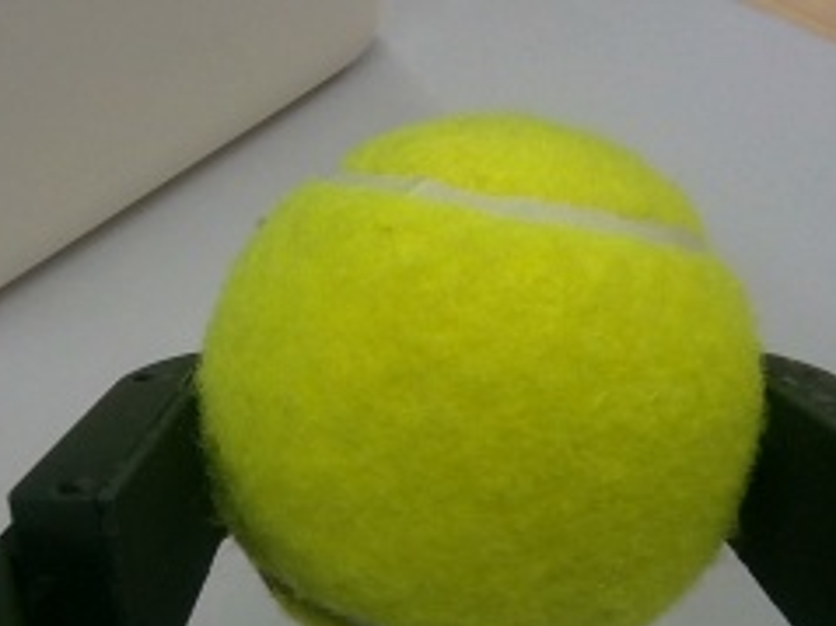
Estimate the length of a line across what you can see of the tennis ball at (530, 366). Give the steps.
True size ≈ 6.0 cm
Endpoints: (250, 554), (707, 249)
Size in pixels = √((707 − 250)² + (554 − 249)²) = 549 px
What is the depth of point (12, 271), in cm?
25.1
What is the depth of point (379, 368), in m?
0.073
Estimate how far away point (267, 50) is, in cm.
26.9
